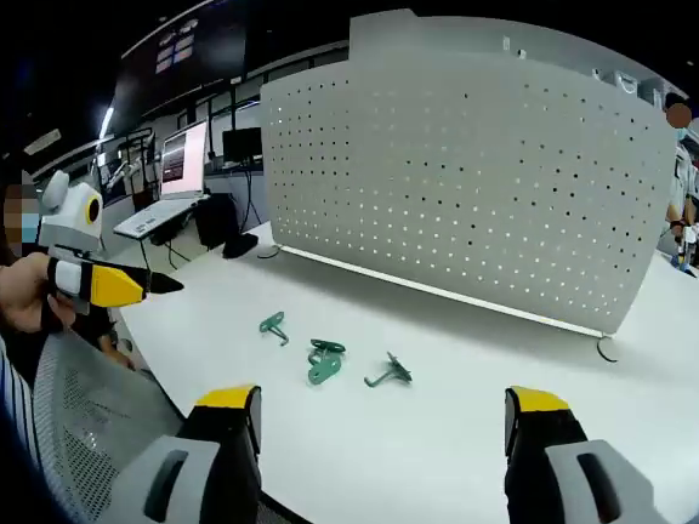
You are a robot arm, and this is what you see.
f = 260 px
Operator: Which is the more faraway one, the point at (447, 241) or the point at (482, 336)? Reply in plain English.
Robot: The point at (447, 241).
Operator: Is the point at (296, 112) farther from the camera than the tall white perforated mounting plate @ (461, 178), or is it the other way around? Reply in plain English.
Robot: The point at (296, 112) is further away.
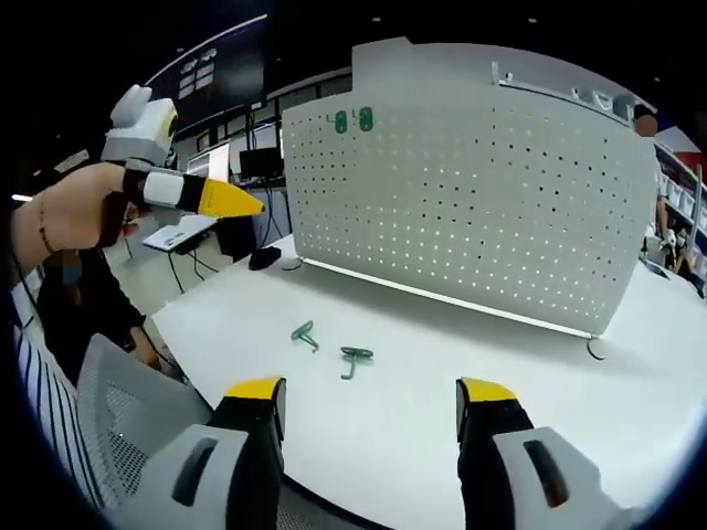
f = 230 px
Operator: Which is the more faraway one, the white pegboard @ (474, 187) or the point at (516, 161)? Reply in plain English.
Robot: The white pegboard @ (474, 187).
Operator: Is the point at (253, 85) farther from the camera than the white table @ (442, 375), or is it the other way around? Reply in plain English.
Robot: The point at (253, 85) is further away.
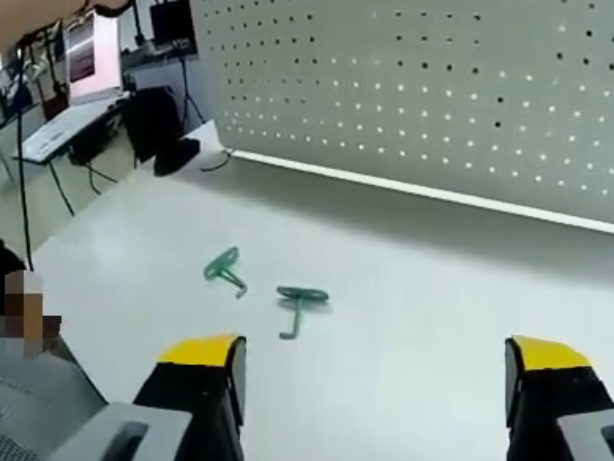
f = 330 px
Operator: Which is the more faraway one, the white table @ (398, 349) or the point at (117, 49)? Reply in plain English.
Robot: The point at (117, 49).
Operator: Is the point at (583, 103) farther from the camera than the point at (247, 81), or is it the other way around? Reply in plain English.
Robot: The point at (247, 81) is further away.
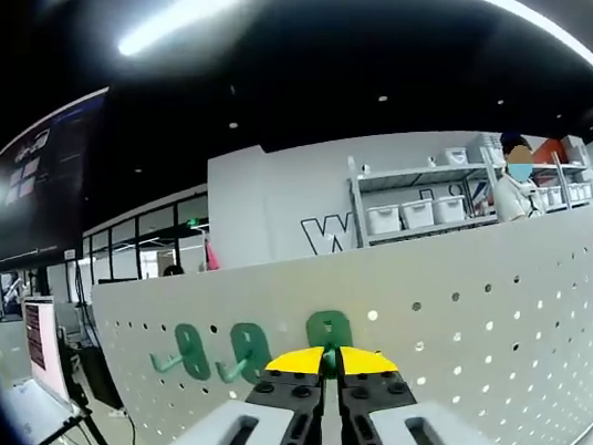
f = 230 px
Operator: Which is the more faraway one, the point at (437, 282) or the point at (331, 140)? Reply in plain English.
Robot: The point at (331, 140).
